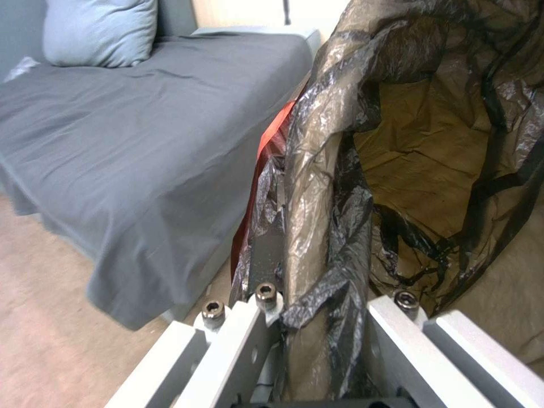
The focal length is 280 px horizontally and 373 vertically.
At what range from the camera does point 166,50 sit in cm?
89.7

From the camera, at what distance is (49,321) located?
2.031ft

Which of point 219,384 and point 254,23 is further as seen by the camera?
point 254,23

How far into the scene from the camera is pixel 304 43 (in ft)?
2.605

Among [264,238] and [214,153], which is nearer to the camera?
[264,238]

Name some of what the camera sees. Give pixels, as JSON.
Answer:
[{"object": "black bag", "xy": [317, 186]}]

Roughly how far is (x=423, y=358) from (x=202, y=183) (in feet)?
1.504

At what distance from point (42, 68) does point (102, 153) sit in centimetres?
87.1

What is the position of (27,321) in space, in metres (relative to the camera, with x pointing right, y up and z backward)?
(-0.568, -0.196, -0.630)

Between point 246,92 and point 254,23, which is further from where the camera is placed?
point 254,23

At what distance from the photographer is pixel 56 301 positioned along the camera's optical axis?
656 mm

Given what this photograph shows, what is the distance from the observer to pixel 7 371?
55.6 centimetres

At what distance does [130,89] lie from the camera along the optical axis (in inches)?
27.77

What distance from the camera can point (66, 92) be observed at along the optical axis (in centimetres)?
77.2

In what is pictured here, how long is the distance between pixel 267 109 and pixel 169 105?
0.722ft

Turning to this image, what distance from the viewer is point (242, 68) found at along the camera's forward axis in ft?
2.225

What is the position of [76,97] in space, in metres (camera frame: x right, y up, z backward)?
(-0.533, 0.226, -0.738)

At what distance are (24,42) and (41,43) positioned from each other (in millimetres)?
52
